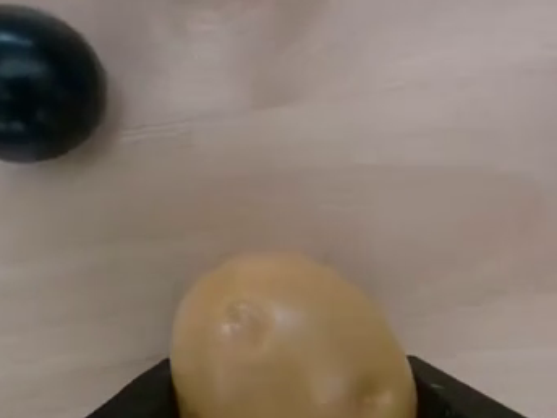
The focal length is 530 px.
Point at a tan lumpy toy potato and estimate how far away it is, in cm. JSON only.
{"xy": [293, 379], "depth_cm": 7.4}
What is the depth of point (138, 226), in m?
0.098
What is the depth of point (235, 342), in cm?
7.6
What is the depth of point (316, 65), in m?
0.094
